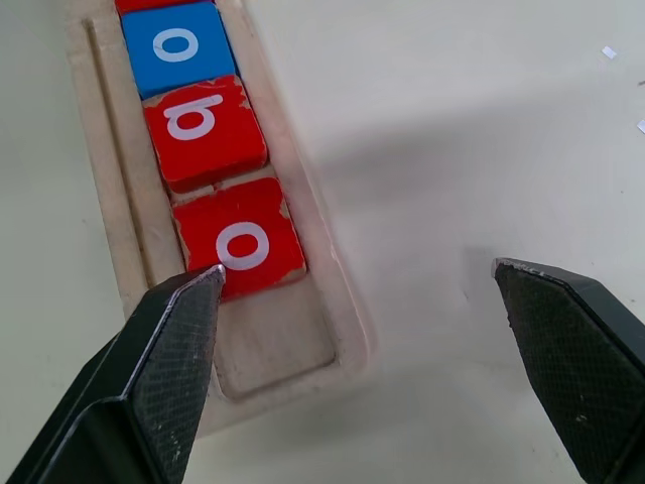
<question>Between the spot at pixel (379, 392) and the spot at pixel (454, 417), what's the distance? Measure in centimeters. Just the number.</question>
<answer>2.0</answer>
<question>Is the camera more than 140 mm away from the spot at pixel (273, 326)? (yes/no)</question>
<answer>no</answer>
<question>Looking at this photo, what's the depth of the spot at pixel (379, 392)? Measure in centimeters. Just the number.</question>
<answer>10.8</answer>
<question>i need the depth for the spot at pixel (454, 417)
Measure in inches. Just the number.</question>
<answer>4.1</answer>
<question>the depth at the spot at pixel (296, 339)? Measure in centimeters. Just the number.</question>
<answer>10.8</answer>
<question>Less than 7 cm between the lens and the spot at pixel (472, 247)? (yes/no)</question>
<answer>no</answer>
